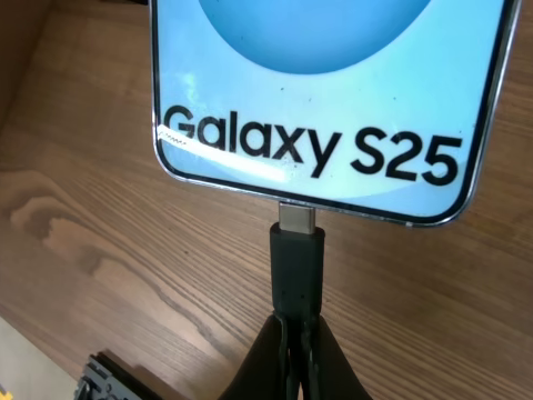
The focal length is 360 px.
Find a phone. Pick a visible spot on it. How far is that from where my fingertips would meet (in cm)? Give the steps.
Where the fingertips would meet: at (295, 331), depth ≈ 9.5 cm
Phone: at (325, 96), depth ≈ 6.9 cm
Ahead = object depth - fingertip depth = 6.9 - 9.5 = -2.6 cm
Right of the fingertips ≈ 0.6 cm
Down from the fingertips ≈ -5.5 cm
Total distance = sqrt(ahead^2 + right^2 + down^2) = sqrt((-2.6)^2 + 0.6^2 + (-5.5)^2) = 6.1 cm
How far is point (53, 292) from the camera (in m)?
0.55
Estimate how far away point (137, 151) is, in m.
0.53
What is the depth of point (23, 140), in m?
0.62
